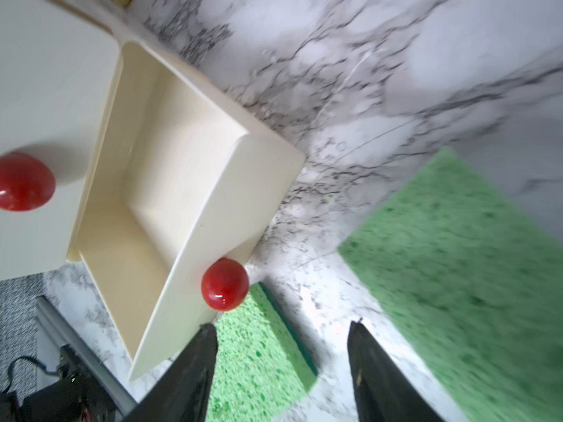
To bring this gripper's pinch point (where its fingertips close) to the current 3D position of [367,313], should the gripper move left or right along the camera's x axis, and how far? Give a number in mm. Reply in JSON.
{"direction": "right", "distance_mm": 50}

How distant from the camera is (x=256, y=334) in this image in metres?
0.164

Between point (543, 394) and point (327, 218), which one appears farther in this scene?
point (327, 218)

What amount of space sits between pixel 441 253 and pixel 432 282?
0.045 feet

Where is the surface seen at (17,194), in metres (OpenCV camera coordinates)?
(-0.147, -0.009, 0.132)

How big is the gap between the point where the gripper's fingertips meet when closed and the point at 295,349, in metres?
0.071

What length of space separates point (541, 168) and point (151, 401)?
0.531ft

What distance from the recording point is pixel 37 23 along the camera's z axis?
112mm

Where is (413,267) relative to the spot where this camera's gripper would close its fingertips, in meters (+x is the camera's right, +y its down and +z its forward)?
(0.063, -0.023, 0.019)

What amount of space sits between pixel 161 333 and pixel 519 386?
0.183 m

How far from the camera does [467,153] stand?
0.371 feet

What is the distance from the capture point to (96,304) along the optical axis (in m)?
0.369

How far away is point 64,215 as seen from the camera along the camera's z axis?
0.177 meters

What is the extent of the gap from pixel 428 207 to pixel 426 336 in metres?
0.056

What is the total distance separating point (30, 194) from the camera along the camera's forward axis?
5.33 inches

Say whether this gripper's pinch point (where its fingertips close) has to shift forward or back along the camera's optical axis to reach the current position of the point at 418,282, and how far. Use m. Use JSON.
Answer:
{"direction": "forward", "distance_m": 0.018}

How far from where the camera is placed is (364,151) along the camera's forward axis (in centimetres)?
14.0

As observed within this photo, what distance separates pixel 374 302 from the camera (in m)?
0.140

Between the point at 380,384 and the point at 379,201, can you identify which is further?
the point at 379,201

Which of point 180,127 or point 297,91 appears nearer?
point 297,91

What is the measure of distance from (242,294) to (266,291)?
3.4 centimetres

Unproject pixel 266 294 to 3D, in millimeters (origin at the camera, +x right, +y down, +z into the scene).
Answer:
(-11, 57, 177)

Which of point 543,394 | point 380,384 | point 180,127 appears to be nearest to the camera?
point 380,384

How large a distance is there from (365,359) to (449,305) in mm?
53

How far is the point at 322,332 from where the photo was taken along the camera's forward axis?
6.27 inches

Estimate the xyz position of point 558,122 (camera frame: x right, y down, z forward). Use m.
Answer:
(0.114, -0.034, 0.096)

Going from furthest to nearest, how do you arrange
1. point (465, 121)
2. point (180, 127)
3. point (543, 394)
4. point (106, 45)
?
point (180, 127)
point (106, 45)
point (465, 121)
point (543, 394)
